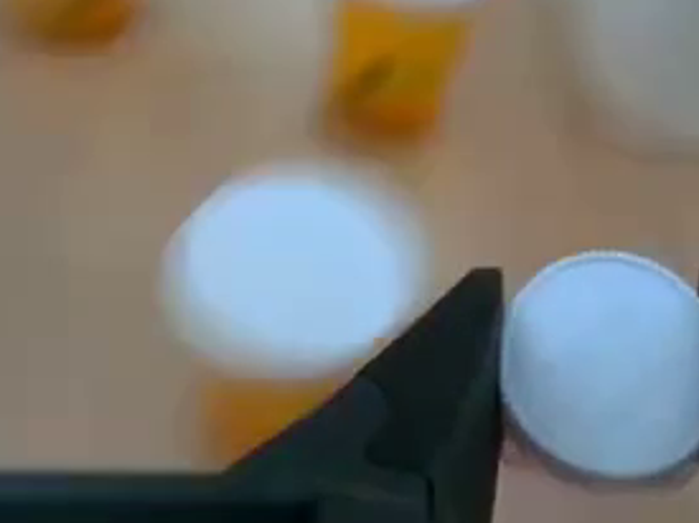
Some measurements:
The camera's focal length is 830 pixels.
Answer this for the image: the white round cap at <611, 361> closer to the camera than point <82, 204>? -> yes
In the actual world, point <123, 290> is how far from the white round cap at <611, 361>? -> 16.5 cm
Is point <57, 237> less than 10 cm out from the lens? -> no
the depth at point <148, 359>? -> 22.5 cm
